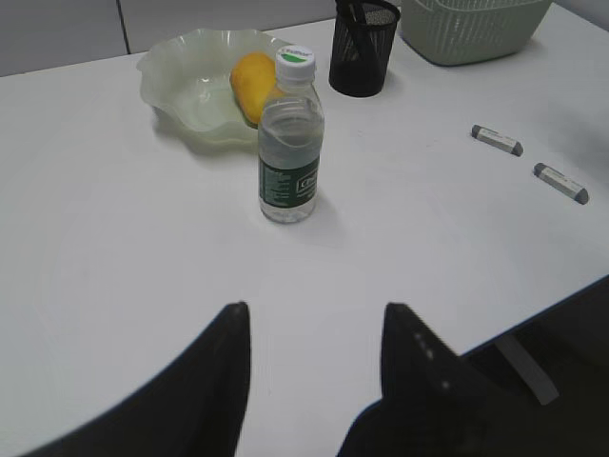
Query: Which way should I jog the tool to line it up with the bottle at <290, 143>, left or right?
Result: Left
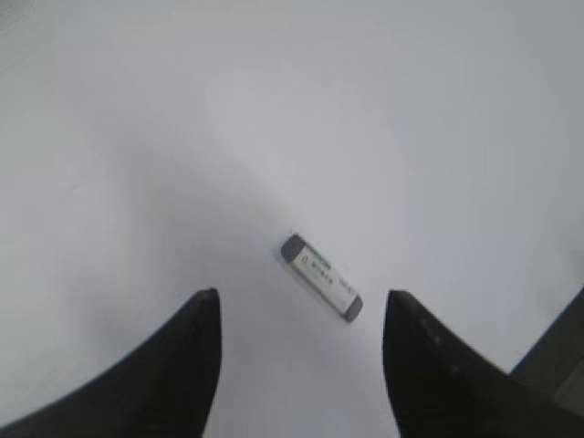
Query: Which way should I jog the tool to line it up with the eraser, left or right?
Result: Right
